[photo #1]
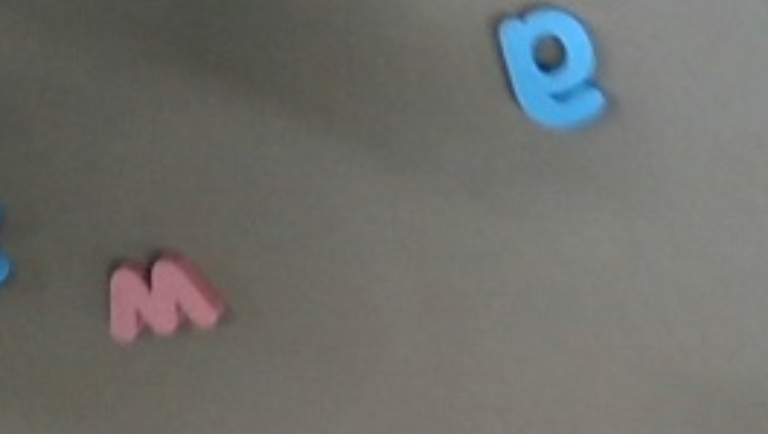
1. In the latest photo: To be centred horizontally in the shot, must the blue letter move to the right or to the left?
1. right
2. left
2
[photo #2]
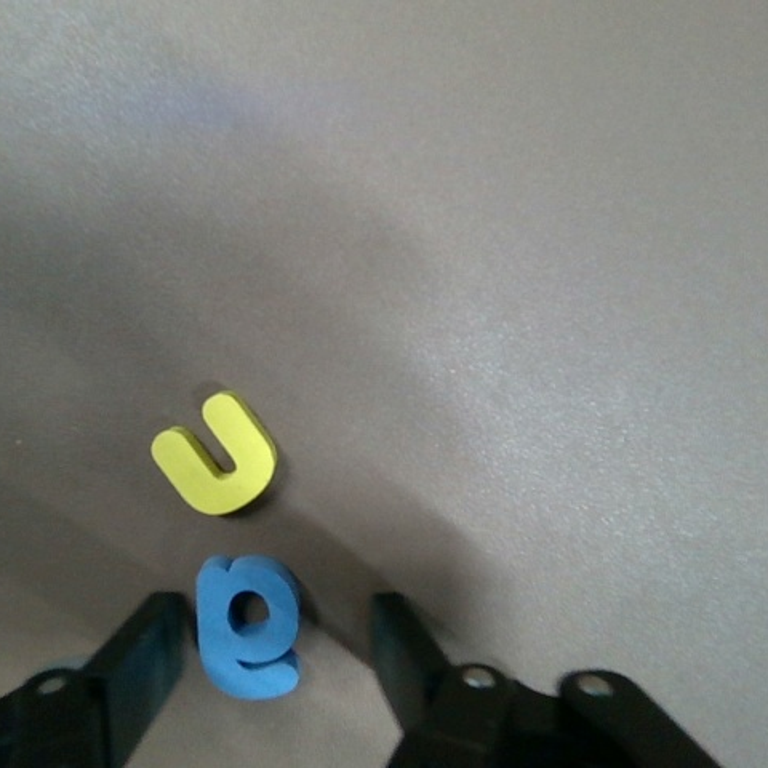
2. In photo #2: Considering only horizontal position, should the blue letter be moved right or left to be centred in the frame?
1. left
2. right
2
